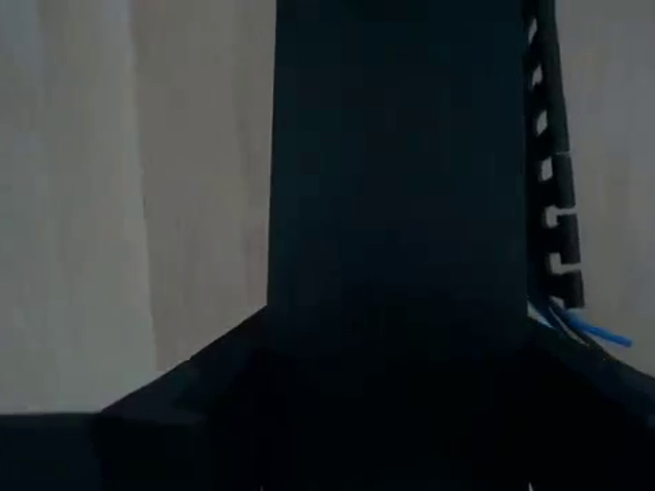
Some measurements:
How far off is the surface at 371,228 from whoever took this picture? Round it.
~3 inches
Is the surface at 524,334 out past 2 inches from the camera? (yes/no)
Yes
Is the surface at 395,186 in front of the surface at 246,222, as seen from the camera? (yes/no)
Yes
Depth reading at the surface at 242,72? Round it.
~7 inches
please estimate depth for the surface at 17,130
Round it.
~8 inches
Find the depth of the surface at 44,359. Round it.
~8 inches
